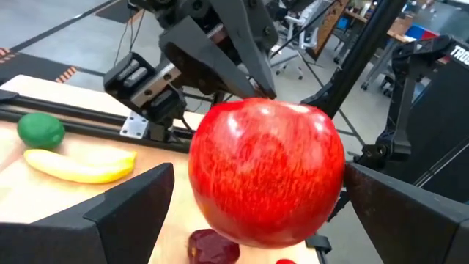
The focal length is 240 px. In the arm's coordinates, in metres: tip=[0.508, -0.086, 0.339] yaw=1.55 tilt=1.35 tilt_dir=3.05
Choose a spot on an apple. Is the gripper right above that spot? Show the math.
Apple: pixel (267, 172)
Where the gripper would land: (258, 175)
Gap right in the picture ≈ -0.003 m
Gap up in the picture ≈ -0.015 m
Picture right, in the arm's axes = (cos(yaw), sin(yaw)) = (cos(1.55), sin(1.55)) = (0.021, 1.000)
Picture up, in the arm's axes = (-sin(yaw), cos(yaw)) = (-1.000, 0.021)
Move = gap right · picture right + gap up · picture up = -0.003 · (0.021, 1.000) + (-0.015) · (-1.000, 0.021) = (0.015, -0.003) m
Goal = tip + move = (0.508, -0.086) + (0.015, -0.003) = (0.523, -0.089) m
Distance to move = √(0.015² + (-0.003)²) = 0.015 m
Lined up (within 0.02 m)? 0.015 < 0.02, so yes
